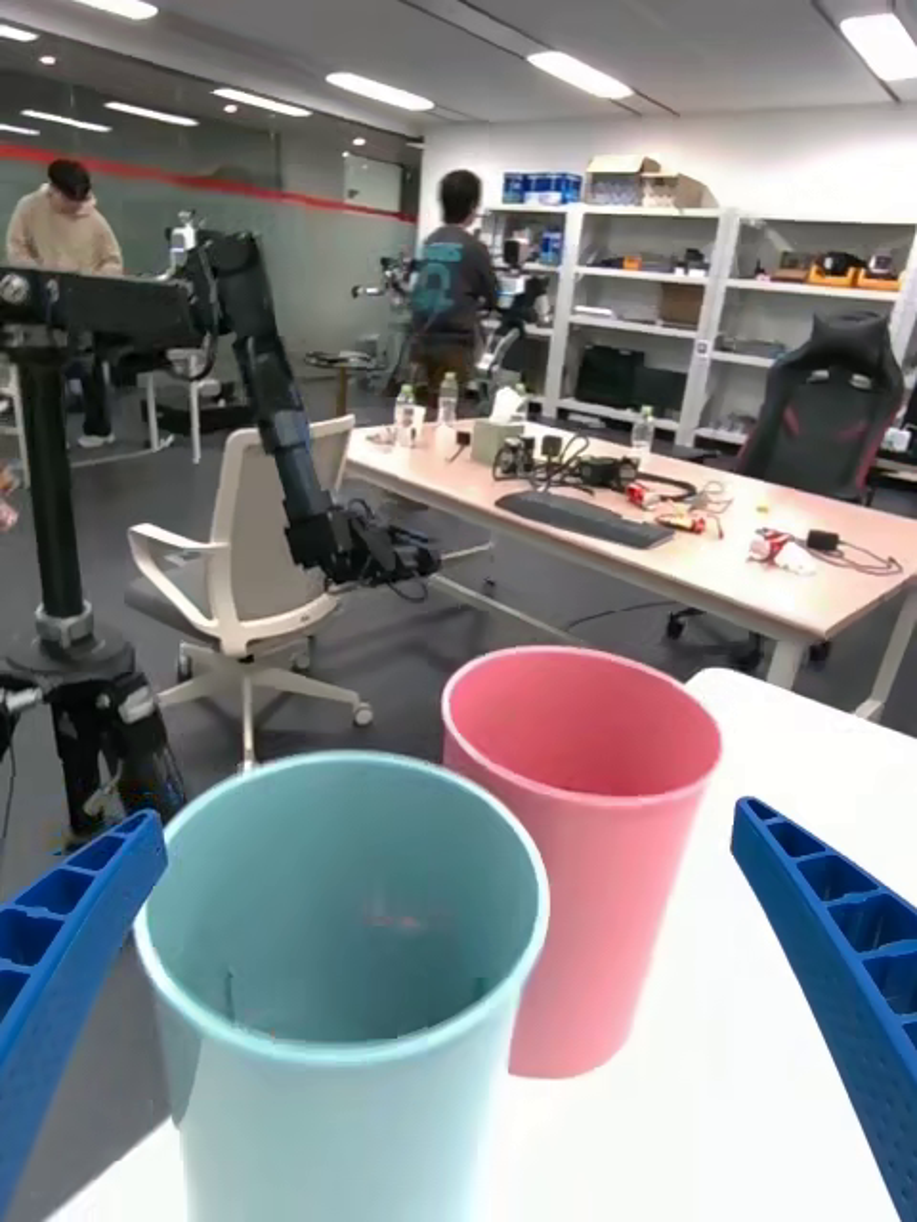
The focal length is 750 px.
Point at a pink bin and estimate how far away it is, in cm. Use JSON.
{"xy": [585, 839], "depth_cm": 37.1}
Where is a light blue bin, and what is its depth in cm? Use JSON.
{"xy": [344, 995], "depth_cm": 40.2}
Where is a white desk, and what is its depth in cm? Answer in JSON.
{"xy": [763, 1127], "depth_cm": 44.1}
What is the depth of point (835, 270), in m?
5.877
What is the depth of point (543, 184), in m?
6.955
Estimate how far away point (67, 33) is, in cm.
556.5
